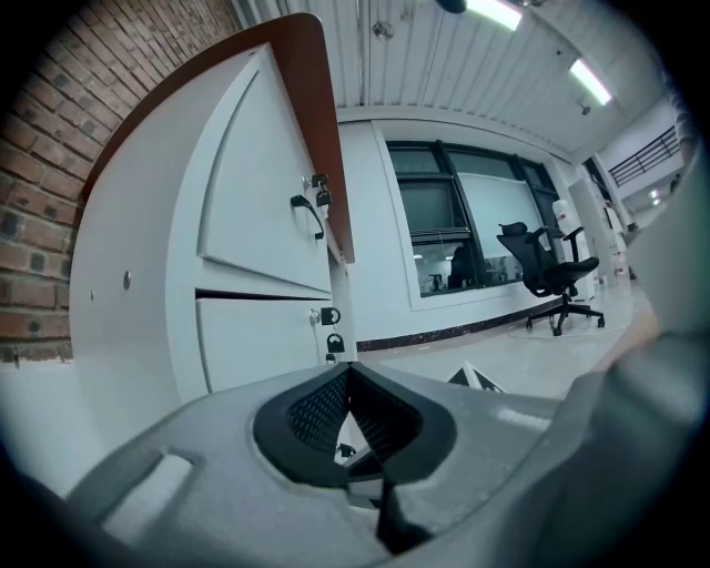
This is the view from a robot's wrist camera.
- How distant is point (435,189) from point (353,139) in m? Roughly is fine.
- The actual distance between point (353,139) and point (435,189) is close to 1.2 m.
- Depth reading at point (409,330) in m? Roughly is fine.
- The depth of point (409,330) is 1.4 m.
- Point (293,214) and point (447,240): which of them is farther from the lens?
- Of point (293,214) and point (447,240), the one with the larger depth is point (447,240).
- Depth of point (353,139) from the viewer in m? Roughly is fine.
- The scene depth at point (353,139) is 1.7 m.
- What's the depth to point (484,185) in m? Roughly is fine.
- From where the picture was taken, point (484,185) is about 1.8 m away.
